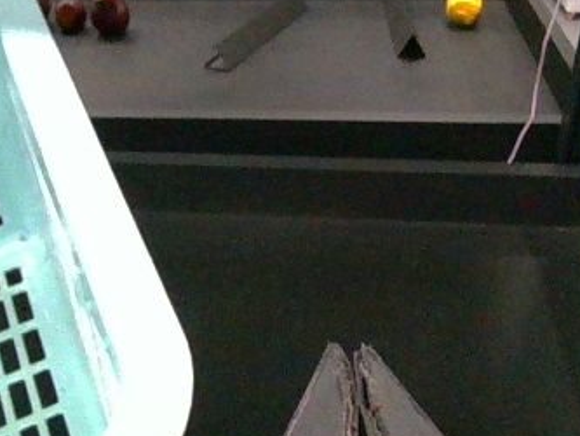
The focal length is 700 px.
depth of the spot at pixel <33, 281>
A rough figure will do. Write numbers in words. Forty centimetres.
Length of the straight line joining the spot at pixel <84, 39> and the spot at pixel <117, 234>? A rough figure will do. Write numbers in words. One hundred twenty-three centimetres.
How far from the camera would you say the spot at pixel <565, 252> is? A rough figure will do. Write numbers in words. Seventy-eight centimetres.
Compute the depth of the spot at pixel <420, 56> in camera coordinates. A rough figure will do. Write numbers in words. One hundred twenty-two centimetres.
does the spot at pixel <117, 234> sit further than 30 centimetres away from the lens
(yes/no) No.
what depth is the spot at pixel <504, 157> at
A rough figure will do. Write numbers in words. Eighty-nine centimetres.
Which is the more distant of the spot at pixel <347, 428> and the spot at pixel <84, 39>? The spot at pixel <84, 39>.
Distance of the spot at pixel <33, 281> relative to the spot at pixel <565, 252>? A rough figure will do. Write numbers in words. Sixty centimetres.
